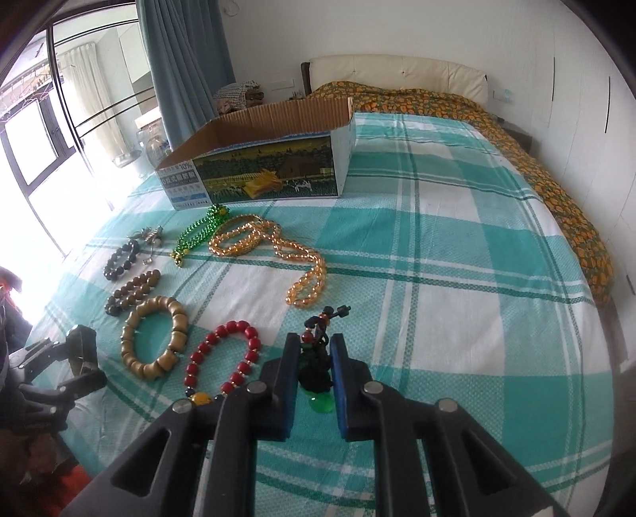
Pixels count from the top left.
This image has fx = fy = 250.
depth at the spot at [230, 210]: 0.313 m
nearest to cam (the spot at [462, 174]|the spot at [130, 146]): the spot at [462, 174]
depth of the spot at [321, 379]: 0.108 m
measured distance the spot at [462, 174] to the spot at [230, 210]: 0.346 m
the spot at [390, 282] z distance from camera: 0.197 m
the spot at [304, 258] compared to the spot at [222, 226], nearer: the spot at [304, 258]
